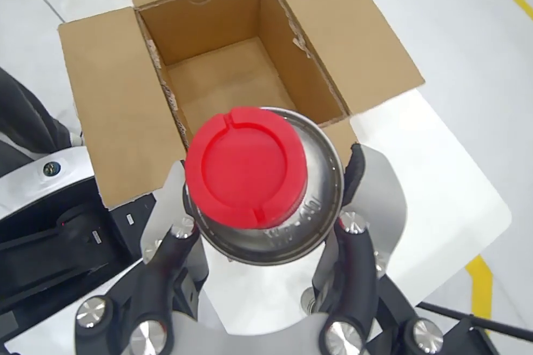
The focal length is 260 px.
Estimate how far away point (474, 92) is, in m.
1.326
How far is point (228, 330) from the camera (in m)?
0.445
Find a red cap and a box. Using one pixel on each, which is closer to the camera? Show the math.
Red cap: pixel (245, 164), depth ≈ 8.1 cm
Box: pixel (216, 32), depth ≈ 51.6 cm
Compare the depths: 8.1 < 51.6
Closer: red cap
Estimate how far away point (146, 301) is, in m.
0.066
